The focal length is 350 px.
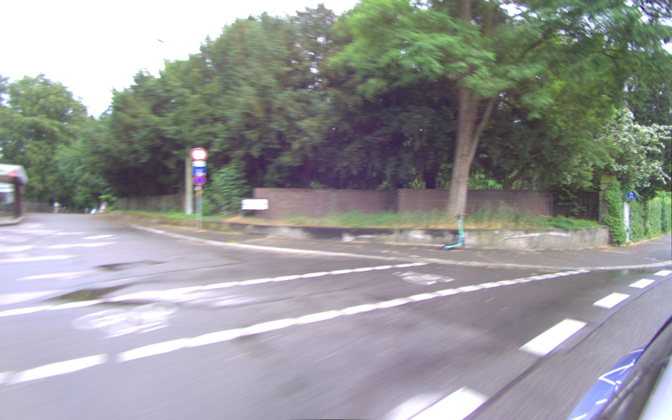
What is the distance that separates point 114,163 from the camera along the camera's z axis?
2778cm

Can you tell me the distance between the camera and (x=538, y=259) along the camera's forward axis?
36.7 ft

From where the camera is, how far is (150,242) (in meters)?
12.9

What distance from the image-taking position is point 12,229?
52.0ft

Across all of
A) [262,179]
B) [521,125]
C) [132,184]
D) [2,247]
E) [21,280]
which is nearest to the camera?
[21,280]

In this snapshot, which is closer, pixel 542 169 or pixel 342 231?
pixel 342 231

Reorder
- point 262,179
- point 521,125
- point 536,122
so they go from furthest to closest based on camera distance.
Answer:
point 262,179 → point 536,122 → point 521,125

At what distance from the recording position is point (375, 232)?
13107mm

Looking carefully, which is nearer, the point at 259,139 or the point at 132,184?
the point at 259,139

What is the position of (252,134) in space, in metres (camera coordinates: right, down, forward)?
(-3.24, -2.80, 14.22)

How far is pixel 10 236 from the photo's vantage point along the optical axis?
1344 cm

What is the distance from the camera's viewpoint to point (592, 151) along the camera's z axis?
12640mm

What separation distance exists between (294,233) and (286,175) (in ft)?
13.2

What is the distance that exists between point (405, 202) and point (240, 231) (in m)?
7.58

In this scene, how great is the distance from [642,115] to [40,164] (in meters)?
66.1

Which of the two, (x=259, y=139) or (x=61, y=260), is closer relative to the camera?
(x=61, y=260)

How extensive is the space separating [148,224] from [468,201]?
18440mm

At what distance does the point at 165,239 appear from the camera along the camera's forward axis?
13.7m

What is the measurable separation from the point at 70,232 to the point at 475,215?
681 inches

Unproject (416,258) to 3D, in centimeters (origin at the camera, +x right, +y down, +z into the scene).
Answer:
(250, 148, 1025)

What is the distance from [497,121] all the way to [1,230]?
70.3ft

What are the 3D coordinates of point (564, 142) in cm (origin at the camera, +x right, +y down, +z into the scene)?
(923, -241, 1380)

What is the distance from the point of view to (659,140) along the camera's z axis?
18583 mm
